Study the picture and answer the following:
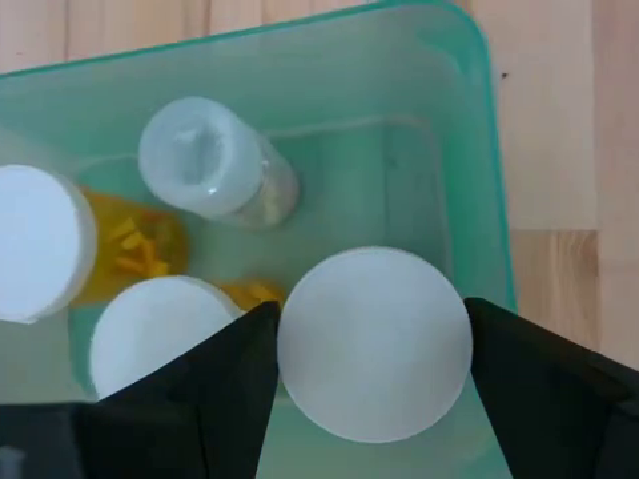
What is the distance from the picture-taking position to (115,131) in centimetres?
17.4

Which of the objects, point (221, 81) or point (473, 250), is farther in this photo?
point (473, 250)

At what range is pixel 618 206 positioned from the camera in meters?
0.15

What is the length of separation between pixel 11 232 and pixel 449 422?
0.16 meters

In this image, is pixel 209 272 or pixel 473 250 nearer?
pixel 473 250

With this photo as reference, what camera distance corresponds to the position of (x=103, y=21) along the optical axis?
201 millimetres

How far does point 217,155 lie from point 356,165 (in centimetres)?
6.9

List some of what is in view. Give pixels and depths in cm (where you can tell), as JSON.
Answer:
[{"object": "green bin", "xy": [479, 173]}, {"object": "white-capped medicine bottle", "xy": [374, 342], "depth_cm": 9.8}]

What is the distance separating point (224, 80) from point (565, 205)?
0.427 feet

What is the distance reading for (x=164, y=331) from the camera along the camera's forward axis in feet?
0.37

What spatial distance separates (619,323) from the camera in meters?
0.15

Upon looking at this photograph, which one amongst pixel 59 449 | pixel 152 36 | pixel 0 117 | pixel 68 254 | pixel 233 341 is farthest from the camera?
pixel 152 36

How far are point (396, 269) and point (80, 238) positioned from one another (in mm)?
89

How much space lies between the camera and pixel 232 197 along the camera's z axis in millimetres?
124

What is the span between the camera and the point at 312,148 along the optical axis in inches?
7.03

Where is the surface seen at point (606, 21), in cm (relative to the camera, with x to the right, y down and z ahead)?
(10.8, -8.2, 15.9)

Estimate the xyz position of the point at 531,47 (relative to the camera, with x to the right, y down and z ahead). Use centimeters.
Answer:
(8.2, -7.4, 16.4)

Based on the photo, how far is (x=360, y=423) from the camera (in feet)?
0.32
